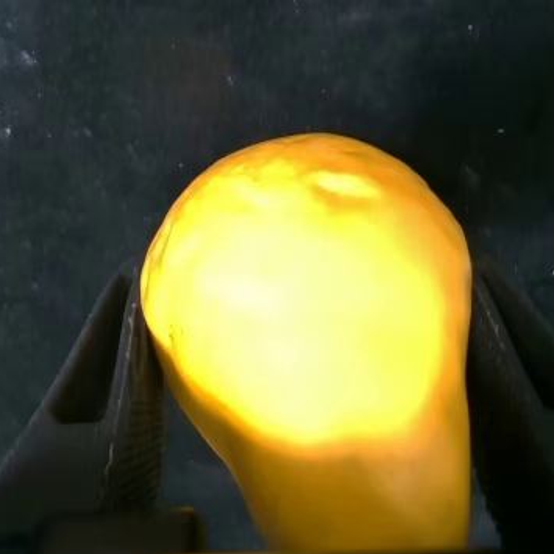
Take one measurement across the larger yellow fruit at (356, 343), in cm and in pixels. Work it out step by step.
Actual size ≈ 5.5 cm
Endpoints: (156, 343), (465, 343)
Size in the image = 465 - 156 = 309 px
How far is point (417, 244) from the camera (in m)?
0.087
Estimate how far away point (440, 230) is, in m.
0.094
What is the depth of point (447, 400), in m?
0.082
